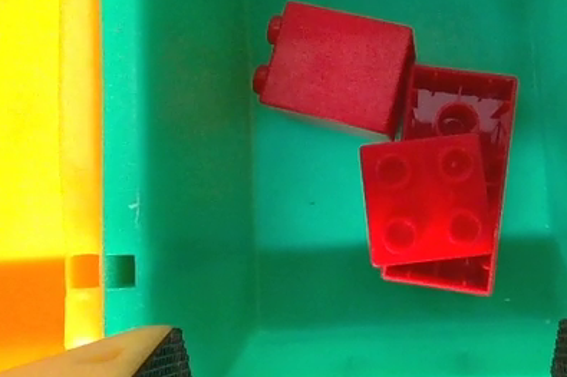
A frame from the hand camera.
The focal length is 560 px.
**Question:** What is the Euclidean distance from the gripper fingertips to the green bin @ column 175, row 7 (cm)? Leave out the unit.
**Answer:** 9.7

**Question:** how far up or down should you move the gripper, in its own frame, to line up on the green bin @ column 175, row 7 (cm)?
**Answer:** up 4.1

